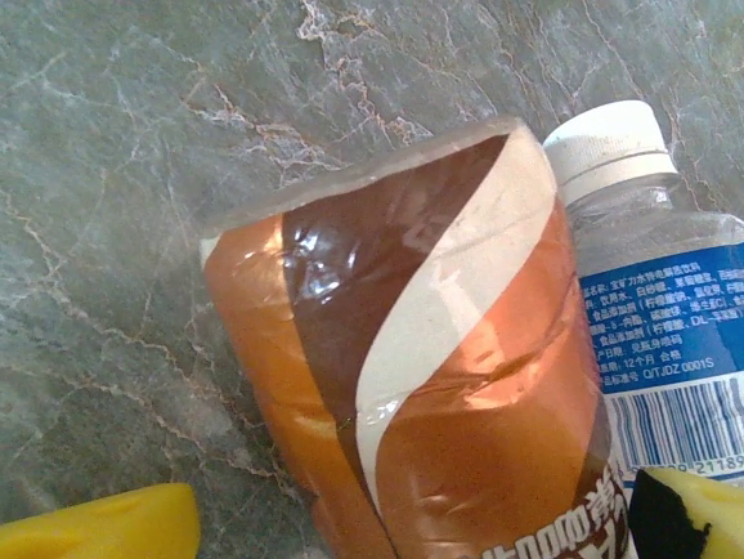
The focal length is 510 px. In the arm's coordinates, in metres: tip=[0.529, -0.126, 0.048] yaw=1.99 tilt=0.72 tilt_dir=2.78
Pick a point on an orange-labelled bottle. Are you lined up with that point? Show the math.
Orange-labelled bottle: at (426, 387)
Where the gripper would land if lowered straight down: (412, 497)
Offset right in the image ≈ -0.012 m (measured parallel to the ground, though from here the point appears right of the landing spot)
Offset up in the image ≈ 0.024 m
Image right, in the arm's axes = (cos(yaw), sin(yaw)) = (cos(1.99), sin(1.99)) = (-0.407, 0.913)
Image up, in the arm's axes = (-sin(yaw), cos(yaw)) = (-0.913, -0.407)
Move = offset right * image right + offset up * image up = -0.012 * (-0.407, 0.913) + 0.024 * (-0.913, -0.407) = (-0.017, -0.021) m
Goal = tip + move = (0.529, -0.126) + (-0.017, -0.021) = (0.512, -0.147) m
Distance to move = sqrt((-0.017)^2 + (-0.021)^2) = 0.027 m
Lined up (within 0.02 m)? 0.027 >= 0.02, so no
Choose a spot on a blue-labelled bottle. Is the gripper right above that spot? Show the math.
Blue-labelled bottle: at (697, 348)
Where the gripper would land if lowered straight down: (412, 497)
Offset right in the image ≈ 0.051 m
Offset up in the image ≈ 0.026 m
Image right, in the arm's axes = (cos(yaw), sin(yaw)) = (cos(1.99), sin(1.99)) = (-0.407, 0.913)
Image up, in the arm's axes = (-sin(yaw), cos(yaw)) = (-0.913, -0.407)
Move = offset right * image right + offset up * image up = 0.051 * (-0.407, 0.913) + 0.026 * (-0.913, -0.407) = (-0.044, 0.036) m
Goal = tip + move = (0.529, -0.126) + (-0.044, 0.036) = (0.485, -0.090) m
Distance to move = sqrt((-0.044)^2 + 0.036^2) = 0.057 m
Lined up (within 0.02 m)? 0.057 >= 0.02, so no
